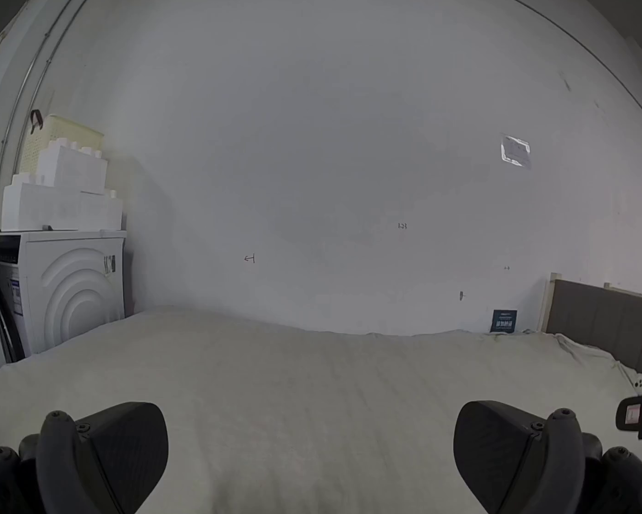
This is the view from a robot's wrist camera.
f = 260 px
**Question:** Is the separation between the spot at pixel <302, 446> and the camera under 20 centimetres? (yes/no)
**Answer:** No

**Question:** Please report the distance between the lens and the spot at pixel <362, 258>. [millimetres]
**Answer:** That's 1093 millimetres.

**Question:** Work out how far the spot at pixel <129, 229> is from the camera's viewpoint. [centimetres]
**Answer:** Roughly 106.1 centimetres from the viewpoint.

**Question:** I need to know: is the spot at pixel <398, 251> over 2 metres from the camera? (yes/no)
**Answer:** No

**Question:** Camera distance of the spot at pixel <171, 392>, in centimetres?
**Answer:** That's 43.4 centimetres.

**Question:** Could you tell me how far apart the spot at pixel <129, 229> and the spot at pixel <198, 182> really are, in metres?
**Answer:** They're about 0.446 metres apart.

